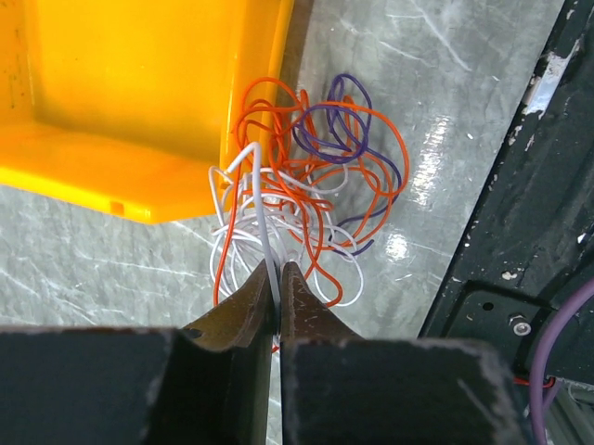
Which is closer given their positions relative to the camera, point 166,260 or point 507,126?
point 507,126

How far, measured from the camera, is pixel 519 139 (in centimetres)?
19.5

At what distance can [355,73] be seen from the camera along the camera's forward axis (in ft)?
0.66

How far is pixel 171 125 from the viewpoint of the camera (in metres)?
0.23

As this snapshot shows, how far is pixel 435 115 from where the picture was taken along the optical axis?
0.656 ft

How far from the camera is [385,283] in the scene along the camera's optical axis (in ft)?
0.80

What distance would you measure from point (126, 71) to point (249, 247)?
133 mm

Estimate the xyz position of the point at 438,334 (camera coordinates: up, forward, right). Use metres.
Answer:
(-0.076, 0.249, 0.099)

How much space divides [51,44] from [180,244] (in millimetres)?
149

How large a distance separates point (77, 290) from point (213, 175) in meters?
0.19

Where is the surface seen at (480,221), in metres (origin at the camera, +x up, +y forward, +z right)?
(0.002, 0.216, 0.110)

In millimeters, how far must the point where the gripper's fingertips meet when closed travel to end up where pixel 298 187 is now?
68

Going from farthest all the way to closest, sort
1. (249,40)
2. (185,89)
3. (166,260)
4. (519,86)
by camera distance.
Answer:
(166,260)
(185,89)
(519,86)
(249,40)

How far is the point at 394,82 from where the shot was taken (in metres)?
0.20

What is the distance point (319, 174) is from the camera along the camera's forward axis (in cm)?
22.5

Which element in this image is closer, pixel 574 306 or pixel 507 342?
pixel 574 306

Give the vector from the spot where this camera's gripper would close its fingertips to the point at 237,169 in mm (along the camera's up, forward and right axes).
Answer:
(45, 31, -23)

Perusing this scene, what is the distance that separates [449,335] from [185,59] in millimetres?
242

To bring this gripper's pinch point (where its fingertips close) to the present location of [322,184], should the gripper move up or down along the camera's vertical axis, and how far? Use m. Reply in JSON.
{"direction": "up", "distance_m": 0.043}

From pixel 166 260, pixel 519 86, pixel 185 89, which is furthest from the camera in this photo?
pixel 166 260

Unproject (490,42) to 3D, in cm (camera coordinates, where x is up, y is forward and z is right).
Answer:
(9.3, 18.3, 9.9)

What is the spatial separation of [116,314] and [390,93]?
0.27m

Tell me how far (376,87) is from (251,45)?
7.4 cm

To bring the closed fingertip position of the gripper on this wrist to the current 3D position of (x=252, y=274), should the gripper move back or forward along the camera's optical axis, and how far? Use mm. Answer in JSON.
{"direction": "back", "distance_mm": 25}

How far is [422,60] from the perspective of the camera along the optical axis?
191 mm

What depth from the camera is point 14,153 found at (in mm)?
186
